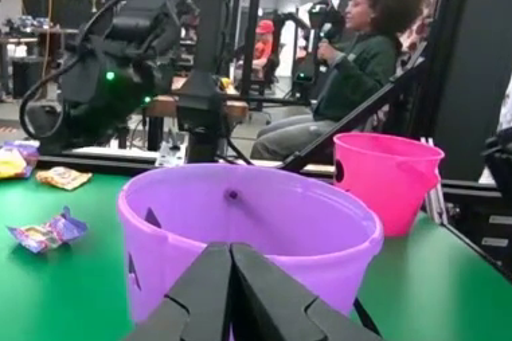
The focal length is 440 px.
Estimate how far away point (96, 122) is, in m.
0.572
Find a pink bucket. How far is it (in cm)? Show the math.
Location: (386, 163)
Opposite edges: (337, 177), (427, 192)
Size in the image = √((427 − 337)² + (192 − 177)²) = 91 px
Real size ≈ 11.3 cm
Depth = focal length × real size ÷ size in the image = 440 × 11.3 ÷ 91 = 54.6 cm
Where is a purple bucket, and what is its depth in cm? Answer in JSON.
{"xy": [192, 206], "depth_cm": 37.7}
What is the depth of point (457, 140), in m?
3.412
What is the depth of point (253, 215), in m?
0.386
